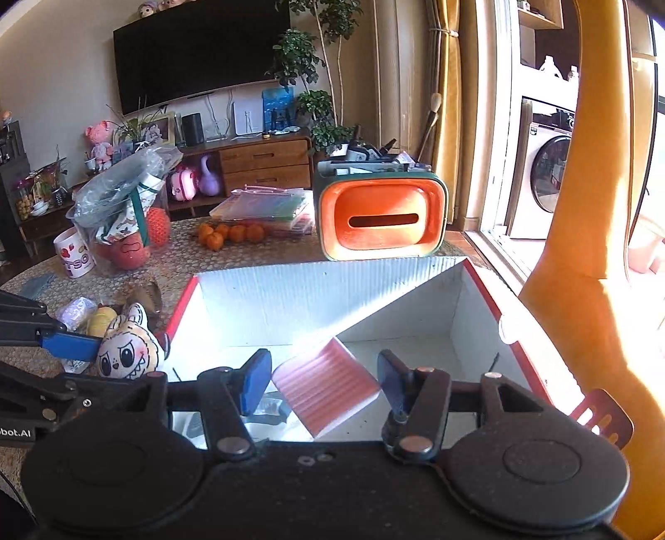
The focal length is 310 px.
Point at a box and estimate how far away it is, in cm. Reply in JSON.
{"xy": [312, 299], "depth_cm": 31.8}
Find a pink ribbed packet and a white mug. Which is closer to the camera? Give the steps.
Pink ribbed packet: pixel (328, 386), depth: about 13.8 cm
White mug: pixel (75, 258), depth: about 50.7 cm
Comparison: 13.8 < 50.7
Answer: pink ribbed packet
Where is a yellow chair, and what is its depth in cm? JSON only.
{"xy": [582, 312], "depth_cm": 40.0}
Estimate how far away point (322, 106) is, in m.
1.593
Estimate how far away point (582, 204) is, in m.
0.386
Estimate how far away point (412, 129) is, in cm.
146.3
